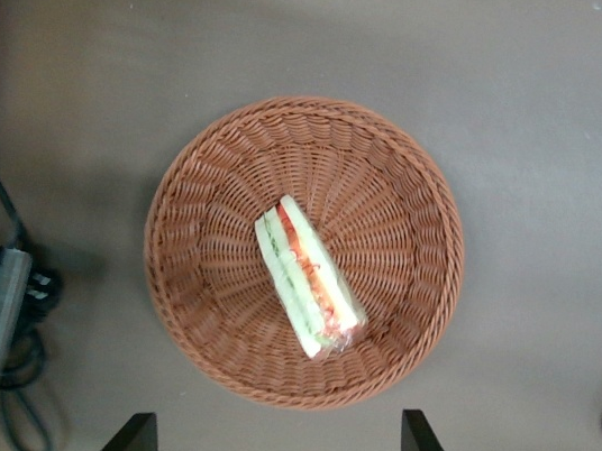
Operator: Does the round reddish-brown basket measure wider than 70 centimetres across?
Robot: no
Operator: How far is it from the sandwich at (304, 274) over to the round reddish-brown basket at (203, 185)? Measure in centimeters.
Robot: distance from the sandwich to the round reddish-brown basket is roughly 13.9 centimetres
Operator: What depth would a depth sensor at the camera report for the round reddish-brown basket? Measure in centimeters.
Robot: The round reddish-brown basket sits 41.4 centimetres from the camera.
